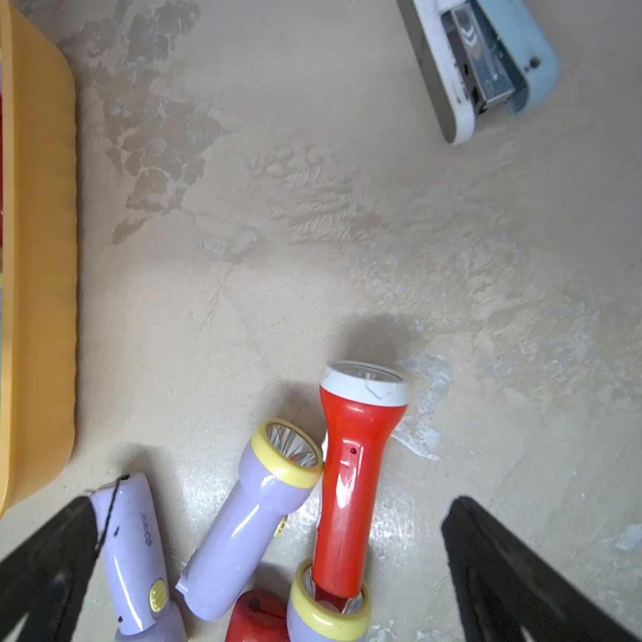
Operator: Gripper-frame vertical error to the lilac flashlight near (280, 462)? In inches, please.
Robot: down 3 inches
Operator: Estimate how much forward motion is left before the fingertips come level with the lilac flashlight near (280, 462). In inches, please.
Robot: approximately 3 inches
